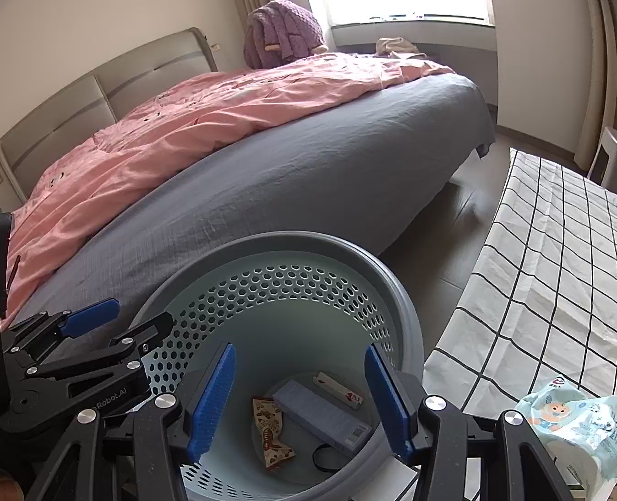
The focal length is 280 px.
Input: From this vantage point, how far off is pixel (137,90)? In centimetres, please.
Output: 156.9 centimetres
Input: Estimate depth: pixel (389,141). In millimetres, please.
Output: 495 millimetres
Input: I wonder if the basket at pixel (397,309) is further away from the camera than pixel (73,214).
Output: No
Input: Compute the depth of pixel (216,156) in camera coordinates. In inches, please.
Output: 17.2 inches
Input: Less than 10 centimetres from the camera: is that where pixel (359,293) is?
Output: No
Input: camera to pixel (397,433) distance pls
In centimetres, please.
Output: 6.9 centimetres
